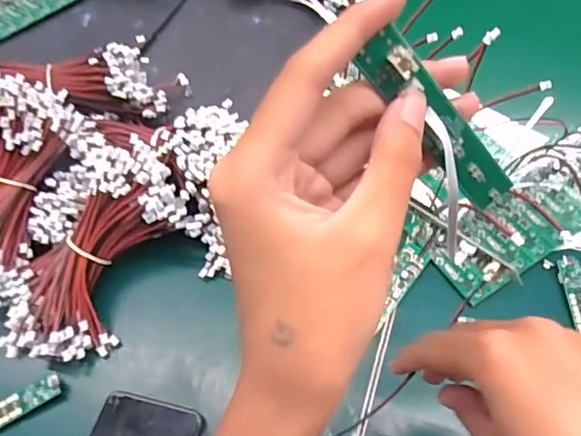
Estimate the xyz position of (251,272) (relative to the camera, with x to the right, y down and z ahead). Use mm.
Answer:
(-12, 17, 167)

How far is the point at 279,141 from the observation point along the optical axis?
0.162m

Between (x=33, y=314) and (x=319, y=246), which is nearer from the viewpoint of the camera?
(x=319, y=246)

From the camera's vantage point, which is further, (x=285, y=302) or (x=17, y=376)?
(x=17, y=376)

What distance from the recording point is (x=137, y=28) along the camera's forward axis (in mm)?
590

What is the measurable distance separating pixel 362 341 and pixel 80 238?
30.4 centimetres

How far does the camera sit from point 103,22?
600mm

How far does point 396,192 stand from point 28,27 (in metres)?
0.558

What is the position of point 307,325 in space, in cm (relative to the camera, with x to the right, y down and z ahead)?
(0.5, 3.3, 16.1)

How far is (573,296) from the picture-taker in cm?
38.3

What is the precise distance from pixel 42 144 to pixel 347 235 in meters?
0.351

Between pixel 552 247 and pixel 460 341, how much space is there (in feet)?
0.801

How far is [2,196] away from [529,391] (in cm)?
39.5

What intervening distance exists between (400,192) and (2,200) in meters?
0.359

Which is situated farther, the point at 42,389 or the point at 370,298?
the point at 42,389

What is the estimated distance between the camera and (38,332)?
38.9cm

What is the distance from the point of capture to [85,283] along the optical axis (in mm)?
407

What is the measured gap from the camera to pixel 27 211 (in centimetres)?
43.2

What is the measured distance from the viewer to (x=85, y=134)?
0.447 m

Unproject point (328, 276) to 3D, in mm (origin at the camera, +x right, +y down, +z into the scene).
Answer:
(12, 18, 160)

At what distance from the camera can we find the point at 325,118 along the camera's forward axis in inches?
6.92
